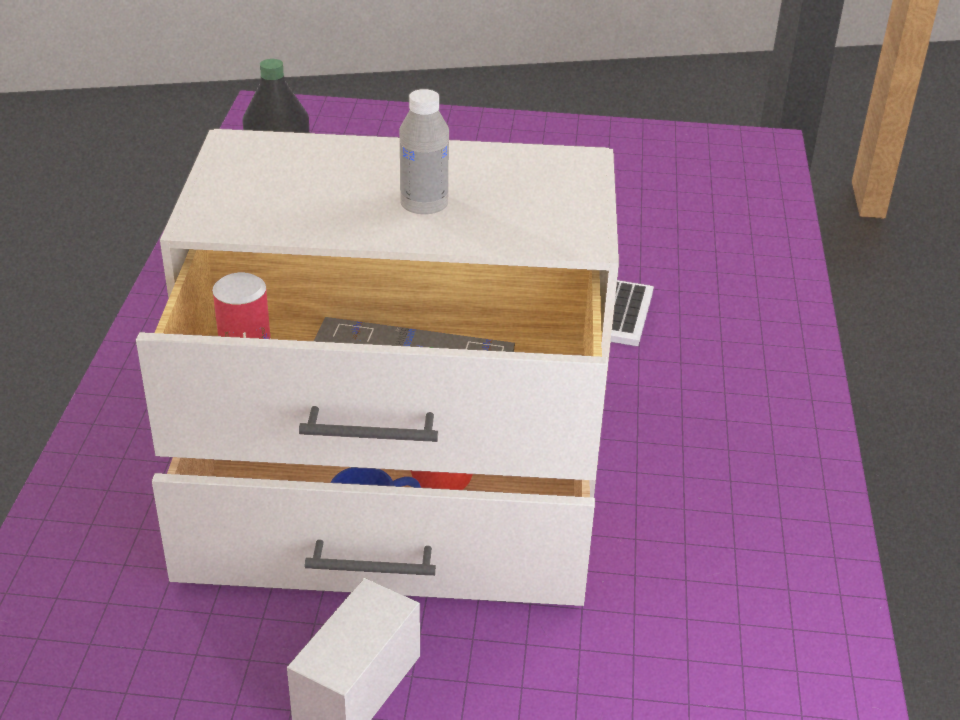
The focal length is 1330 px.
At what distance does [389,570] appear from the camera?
1.329m

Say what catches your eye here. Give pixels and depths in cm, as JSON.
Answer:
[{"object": "box", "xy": [356, 656], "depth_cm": 124.7}]

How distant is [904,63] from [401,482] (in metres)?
2.023

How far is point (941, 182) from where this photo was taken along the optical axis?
337.4cm

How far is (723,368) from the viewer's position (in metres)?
1.741

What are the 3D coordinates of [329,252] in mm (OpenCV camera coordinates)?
(-153, -110, 1351)

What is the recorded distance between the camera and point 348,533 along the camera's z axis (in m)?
1.350

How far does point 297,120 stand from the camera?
174.4cm

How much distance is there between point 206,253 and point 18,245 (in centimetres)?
176.8

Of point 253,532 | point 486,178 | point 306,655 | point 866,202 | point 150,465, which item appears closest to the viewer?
point 306,655

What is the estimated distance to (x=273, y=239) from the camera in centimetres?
135.9

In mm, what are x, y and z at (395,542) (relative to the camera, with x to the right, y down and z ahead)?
(-86, 186, 1354)

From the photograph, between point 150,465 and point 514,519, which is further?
point 150,465

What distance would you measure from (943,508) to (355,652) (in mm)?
1528

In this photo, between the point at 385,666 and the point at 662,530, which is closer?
the point at 385,666

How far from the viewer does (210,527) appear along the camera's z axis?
1.355 m

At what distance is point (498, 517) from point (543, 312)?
0.894ft

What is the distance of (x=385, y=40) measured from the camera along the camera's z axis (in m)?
3.740
